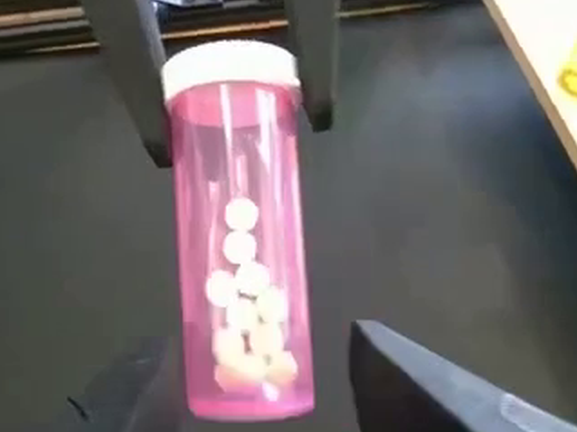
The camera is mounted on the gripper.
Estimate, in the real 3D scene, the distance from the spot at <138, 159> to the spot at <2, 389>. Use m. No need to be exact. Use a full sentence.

The vector from the spot at <138, 159> to the spot at <2, 389> has a length of 0.20 m.

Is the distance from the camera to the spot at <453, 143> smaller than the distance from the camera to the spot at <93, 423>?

no

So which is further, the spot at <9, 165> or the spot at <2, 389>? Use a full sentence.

Comparing how far the spot at <9, 165> and the spot at <2, 389> are from the camera, the farther is the spot at <9, 165>.

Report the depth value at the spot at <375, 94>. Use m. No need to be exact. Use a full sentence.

In this image, the depth of the spot at <375, 94> is roughly 0.50 m.

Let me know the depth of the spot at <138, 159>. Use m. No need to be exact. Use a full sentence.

The image puts the spot at <138, 159> at a depth of 0.45 m.

